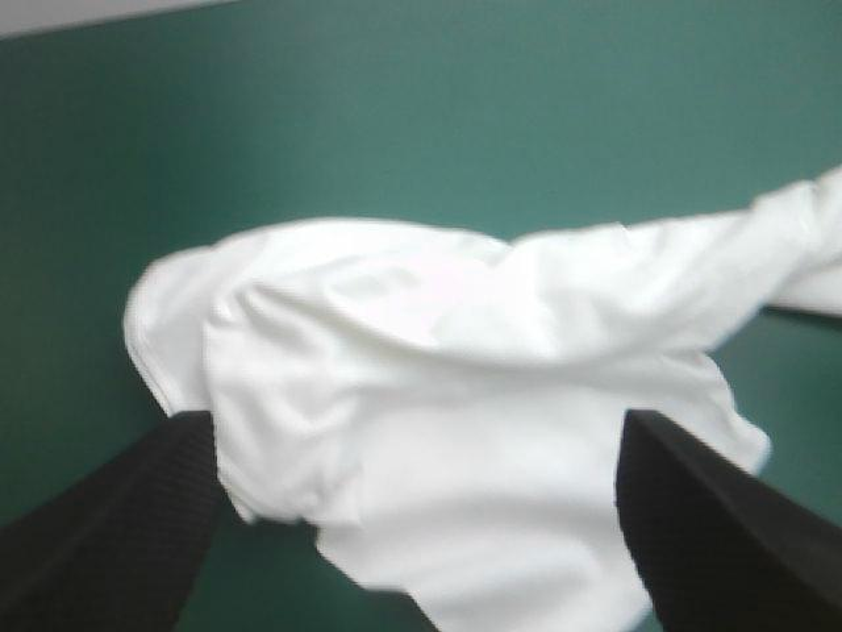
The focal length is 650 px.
### find the forward offset of the fabric at pixel (419,389) from the fingertips along the gripper's pointing direction
Give it in inches. Round it.
7 inches

